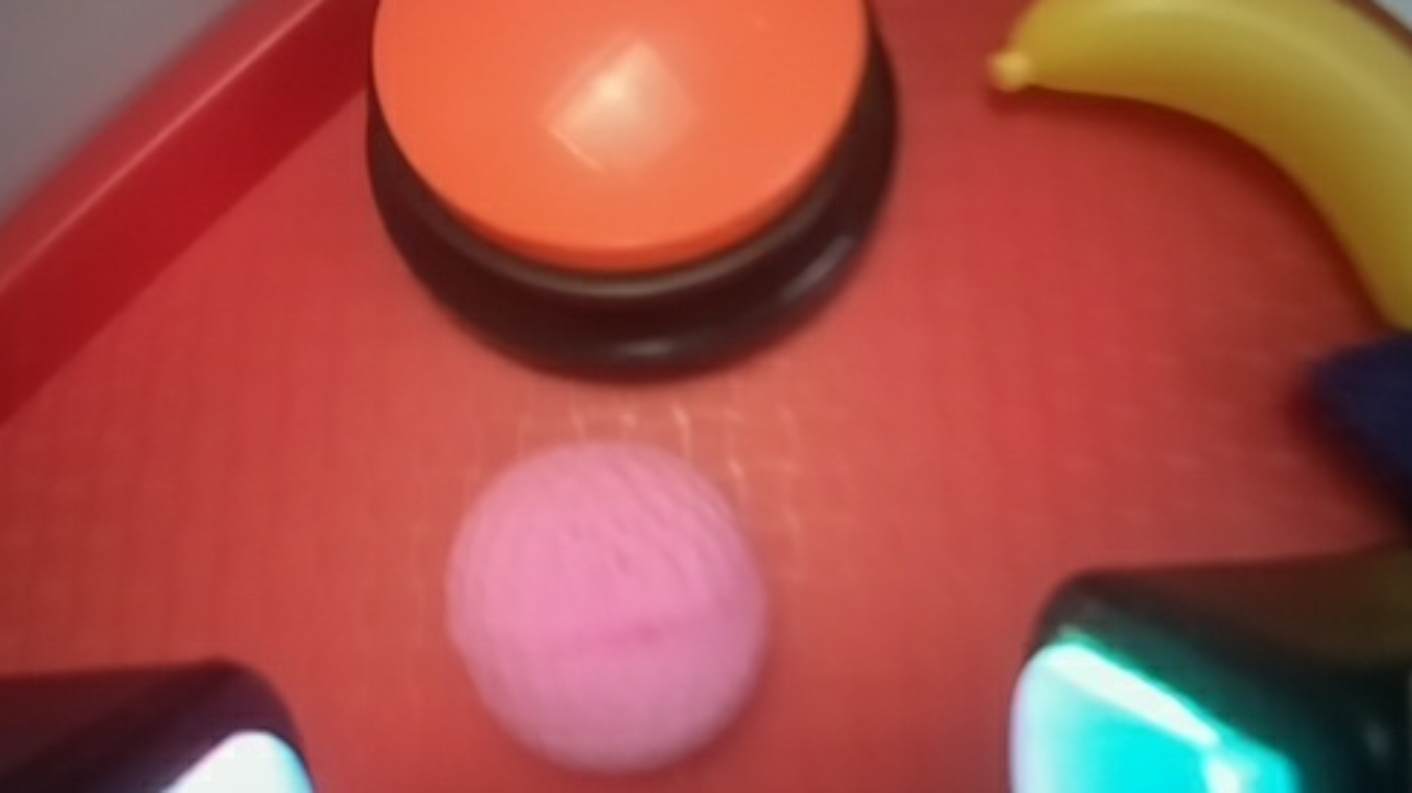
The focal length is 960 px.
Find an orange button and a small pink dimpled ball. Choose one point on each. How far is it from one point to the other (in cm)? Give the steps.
Orange button: pixel (620, 33), depth ≈ 13.0 cm
Small pink dimpled ball: pixel (609, 588), depth ≈ 11.7 cm
Difference across the image ≈ 7.3 cm
Depth difference = 13.0 − 11.7 = 1.3 cm
Total distance = √(difference across the image² + depth difference²) = √(7.3² + 1.3²) = 7.4 cm
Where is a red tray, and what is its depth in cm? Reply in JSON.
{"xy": [183, 423], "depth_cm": 15.8}
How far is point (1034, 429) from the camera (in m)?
0.150
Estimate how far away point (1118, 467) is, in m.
0.148
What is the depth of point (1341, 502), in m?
0.147
